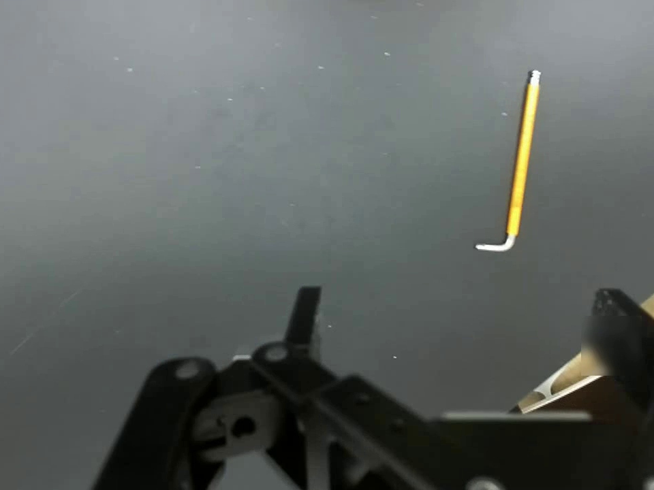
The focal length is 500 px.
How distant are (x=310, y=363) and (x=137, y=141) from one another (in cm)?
39.2

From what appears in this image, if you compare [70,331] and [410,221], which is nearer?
[410,221]

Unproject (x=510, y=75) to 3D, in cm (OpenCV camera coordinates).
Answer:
(15.5, -14.4, 41.3)

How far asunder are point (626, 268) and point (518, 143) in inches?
6.39

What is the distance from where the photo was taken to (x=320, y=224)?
18.10 inches

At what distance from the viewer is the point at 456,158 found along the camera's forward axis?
43.5cm

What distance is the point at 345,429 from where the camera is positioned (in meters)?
0.085

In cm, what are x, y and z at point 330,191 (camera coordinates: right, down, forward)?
(0.4, -4.8, 45.1)

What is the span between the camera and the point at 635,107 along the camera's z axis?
0.412 meters

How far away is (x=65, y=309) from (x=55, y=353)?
50 millimetres

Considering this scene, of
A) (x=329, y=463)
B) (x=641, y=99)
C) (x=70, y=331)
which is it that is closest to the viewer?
(x=329, y=463)

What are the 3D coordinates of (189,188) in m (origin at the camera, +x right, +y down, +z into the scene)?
(-0.123, -0.051, 0.459)

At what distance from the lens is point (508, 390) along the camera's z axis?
19.58 inches

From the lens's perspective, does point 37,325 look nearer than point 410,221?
No

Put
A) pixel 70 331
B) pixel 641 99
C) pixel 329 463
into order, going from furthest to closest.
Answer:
pixel 70 331 → pixel 641 99 → pixel 329 463

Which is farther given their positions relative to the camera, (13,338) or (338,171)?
(13,338)

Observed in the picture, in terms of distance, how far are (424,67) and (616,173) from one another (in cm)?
19.7

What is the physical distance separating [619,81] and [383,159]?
0.211 m

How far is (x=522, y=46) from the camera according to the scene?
1.332 feet

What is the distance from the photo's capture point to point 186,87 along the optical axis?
43.5 centimetres

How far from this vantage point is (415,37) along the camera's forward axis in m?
0.411

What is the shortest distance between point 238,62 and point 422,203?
0.198 metres

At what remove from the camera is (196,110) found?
1.443ft
